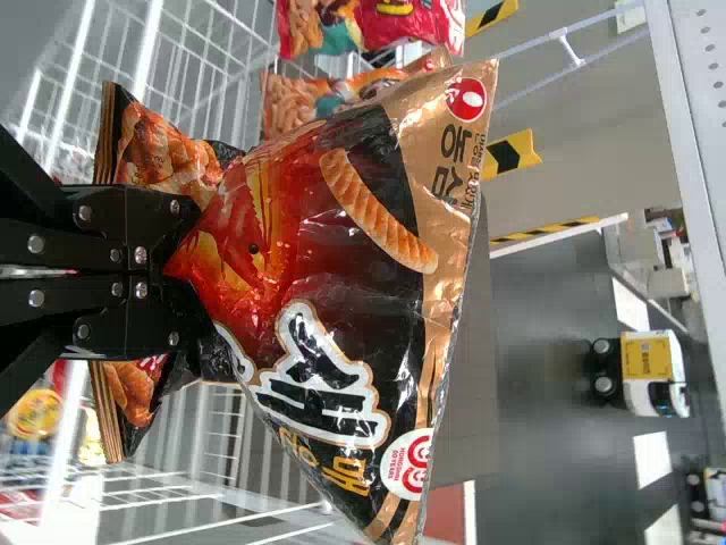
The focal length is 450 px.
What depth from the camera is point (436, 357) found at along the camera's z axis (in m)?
0.133

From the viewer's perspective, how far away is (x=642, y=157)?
1545 mm

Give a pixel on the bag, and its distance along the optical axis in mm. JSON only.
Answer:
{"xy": [329, 274], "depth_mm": 128}

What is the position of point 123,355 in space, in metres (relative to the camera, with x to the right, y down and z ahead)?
(-0.071, 0.025, 0.129)

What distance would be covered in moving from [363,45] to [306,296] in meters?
0.481

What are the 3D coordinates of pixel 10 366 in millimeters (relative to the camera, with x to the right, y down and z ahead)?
(-83, 23, 103)

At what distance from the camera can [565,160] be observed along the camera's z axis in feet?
5.276

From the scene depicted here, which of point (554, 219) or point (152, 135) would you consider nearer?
point (152, 135)

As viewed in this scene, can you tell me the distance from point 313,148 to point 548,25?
5.885 feet

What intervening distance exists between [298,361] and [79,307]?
0.193 ft

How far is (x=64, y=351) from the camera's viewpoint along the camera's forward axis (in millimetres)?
120

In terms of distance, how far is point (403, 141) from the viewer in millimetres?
129

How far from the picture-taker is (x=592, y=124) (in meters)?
1.410

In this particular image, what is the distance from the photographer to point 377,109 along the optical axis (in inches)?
5.36

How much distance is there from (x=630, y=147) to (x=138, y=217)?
1.711 m

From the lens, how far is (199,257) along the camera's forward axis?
135mm

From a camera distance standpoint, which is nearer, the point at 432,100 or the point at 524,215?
the point at 432,100
